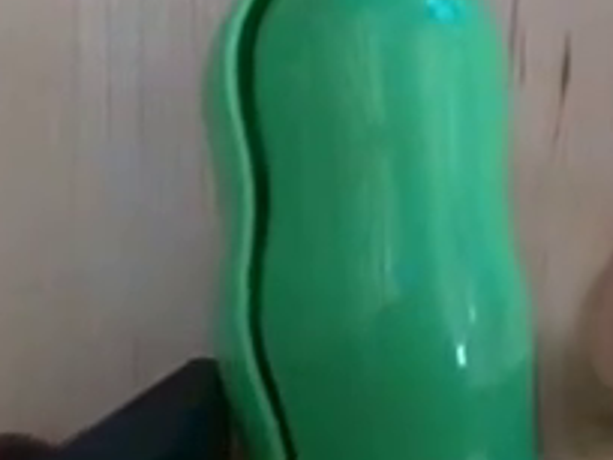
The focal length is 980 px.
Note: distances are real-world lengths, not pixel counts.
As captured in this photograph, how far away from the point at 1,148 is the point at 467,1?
60mm

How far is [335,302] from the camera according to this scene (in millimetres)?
88

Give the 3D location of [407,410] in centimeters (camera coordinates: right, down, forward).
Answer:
(0.9, 1.6, 8.6)

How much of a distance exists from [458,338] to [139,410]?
0.097ft

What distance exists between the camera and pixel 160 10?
0.393 feet

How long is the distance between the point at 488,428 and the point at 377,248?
0.062 feet

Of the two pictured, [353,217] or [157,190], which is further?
[157,190]

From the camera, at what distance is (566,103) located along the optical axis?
0.380 ft

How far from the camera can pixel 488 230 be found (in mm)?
89

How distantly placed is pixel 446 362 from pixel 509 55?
4.7 centimetres

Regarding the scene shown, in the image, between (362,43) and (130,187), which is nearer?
(362,43)

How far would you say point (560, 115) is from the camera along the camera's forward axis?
116 mm

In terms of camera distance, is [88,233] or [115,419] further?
[88,233]

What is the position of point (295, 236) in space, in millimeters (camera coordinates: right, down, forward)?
(-1, 1, 90)

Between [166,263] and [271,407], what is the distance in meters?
0.032

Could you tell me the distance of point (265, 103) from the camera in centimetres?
9.2

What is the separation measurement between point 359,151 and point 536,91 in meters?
0.038

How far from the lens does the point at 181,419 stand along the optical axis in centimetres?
8.7

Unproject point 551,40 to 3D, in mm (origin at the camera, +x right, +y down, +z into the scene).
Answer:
(30, -23, 117)

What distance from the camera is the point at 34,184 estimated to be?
0.390ft

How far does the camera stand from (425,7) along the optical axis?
88mm
